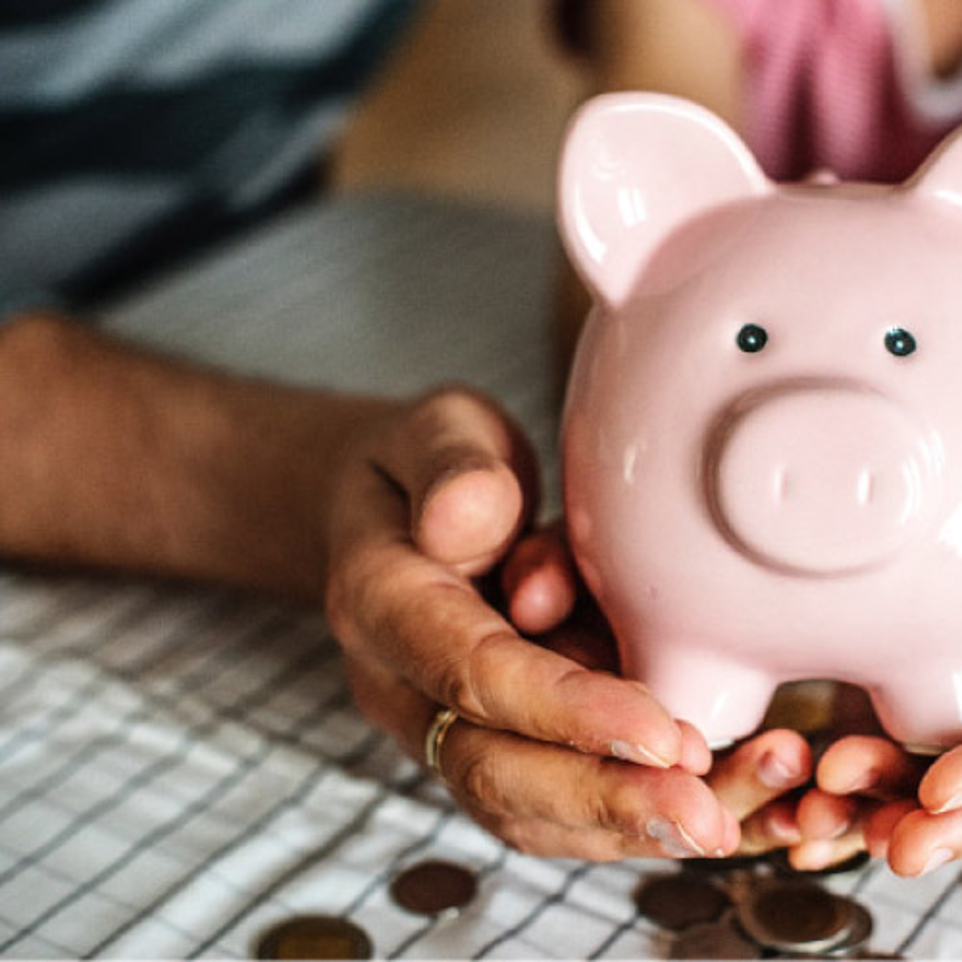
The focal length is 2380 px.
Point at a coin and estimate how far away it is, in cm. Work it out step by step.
Location: (795, 916)
Edge pixels: (741, 911), (853, 922)
Apparent size = sqrt((853 - 741)**2 + (922 - 911)**2) = 113 px
Actual size ~ 2.5 cm
Distance = focal length * actual size / apparent size = 2380 * 2.5 / 113 = 52.7 cm
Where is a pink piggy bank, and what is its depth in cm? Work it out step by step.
Location: (832, 412)
Edge pixels: (826, 187), (901, 741)
Apparent size = sqrt((901 - 826)**2 + (741 - 187)**2) = 559 px
Actual size ~ 11.2 cm
Distance = focal length * actual size / apparent size = 2380 * 11.2 / 559 = 47.7 cm
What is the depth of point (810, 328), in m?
0.47
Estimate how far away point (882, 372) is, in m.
0.46
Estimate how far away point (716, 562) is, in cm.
47.2
